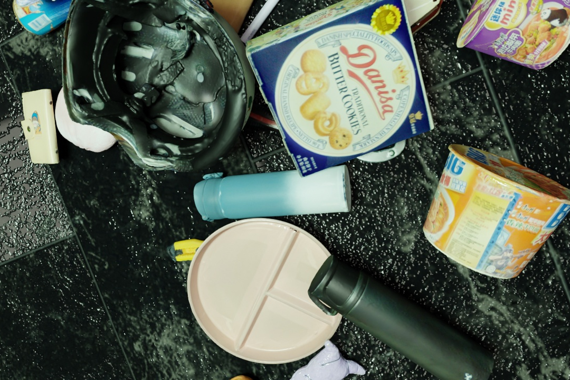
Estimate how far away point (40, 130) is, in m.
0.760
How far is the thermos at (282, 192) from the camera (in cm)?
67.7
